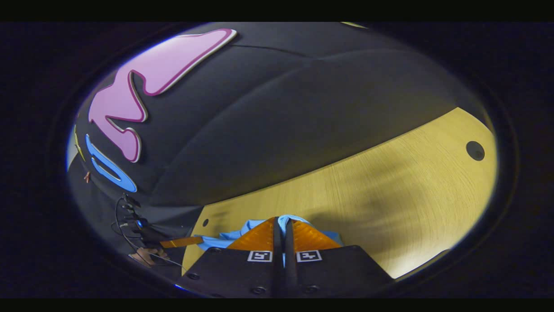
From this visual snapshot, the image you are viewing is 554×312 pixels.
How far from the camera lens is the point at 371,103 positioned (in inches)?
7.32

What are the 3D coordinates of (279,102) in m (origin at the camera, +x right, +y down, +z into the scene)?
(0.003, -0.086, 0.193)

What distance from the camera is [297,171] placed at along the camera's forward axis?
13.20 inches

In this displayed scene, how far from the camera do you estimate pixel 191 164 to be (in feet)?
0.943

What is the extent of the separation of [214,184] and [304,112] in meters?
0.308

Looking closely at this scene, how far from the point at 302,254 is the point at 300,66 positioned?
21.2cm

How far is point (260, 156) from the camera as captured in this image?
0.919ft

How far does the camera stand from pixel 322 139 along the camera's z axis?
0.250 metres

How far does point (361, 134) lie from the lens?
0.240 metres

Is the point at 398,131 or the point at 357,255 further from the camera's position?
the point at 398,131

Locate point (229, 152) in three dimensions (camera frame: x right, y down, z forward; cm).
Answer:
(-9.2, -0.7, 26.7)

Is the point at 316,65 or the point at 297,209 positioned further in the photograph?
the point at 297,209

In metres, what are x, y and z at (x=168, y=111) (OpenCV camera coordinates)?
(-0.178, -0.084, 0.177)

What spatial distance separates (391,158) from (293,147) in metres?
0.200

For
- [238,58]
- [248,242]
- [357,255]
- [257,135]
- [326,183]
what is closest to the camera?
[357,255]

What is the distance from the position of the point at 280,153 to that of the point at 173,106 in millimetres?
216

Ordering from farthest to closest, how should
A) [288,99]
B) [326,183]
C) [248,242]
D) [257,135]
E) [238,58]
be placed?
1. [326,183]
2. [257,135]
3. [288,99]
4. [238,58]
5. [248,242]

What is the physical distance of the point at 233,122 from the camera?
0.706 ft

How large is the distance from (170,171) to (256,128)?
271mm

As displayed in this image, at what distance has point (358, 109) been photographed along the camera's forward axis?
19.7 centimetres

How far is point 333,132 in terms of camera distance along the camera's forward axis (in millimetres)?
237

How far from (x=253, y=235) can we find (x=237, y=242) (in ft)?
0.051

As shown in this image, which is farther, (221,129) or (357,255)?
(221,129)
